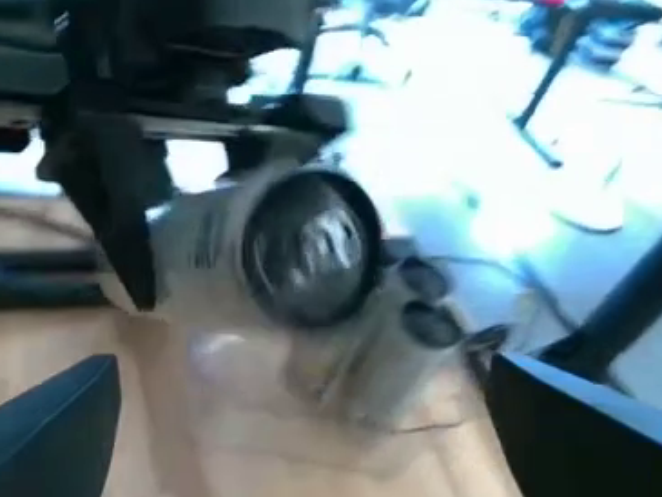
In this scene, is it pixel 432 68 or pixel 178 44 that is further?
pixel 432 68

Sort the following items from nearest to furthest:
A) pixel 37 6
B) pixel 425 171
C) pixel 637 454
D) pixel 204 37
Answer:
pixel 637 454
pixel 204 37
pixel 37 6
pixel 425 171

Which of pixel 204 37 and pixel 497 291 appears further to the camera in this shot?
pixel 497 291

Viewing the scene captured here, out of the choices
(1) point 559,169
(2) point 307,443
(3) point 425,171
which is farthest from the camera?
(1) point 559,169

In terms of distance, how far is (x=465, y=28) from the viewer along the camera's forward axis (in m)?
4.06

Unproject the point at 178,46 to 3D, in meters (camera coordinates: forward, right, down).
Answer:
(0.231, -0.061, -0.080)

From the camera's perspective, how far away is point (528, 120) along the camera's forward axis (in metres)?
3.51

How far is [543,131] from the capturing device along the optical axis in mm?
3488

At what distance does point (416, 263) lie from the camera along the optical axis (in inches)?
22.21

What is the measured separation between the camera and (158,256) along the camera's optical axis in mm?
226

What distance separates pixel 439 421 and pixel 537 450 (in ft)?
1.88

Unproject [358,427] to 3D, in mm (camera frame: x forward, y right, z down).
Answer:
(575, 25, 174)

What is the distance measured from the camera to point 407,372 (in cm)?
50.7

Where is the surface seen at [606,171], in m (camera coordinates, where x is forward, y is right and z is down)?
(3.336, 1.439, -0.402)

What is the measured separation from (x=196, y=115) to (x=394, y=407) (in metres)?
0.37

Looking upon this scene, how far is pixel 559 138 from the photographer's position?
11.357 ft

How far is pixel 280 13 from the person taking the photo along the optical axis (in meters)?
0.22

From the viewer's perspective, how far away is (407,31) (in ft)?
12.27

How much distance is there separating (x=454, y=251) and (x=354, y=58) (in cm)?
151.9

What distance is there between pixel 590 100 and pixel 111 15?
428.4cm

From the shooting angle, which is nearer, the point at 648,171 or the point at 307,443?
the point at 307,443

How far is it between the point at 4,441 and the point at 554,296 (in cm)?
247.5

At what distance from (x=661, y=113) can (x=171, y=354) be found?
4.43m
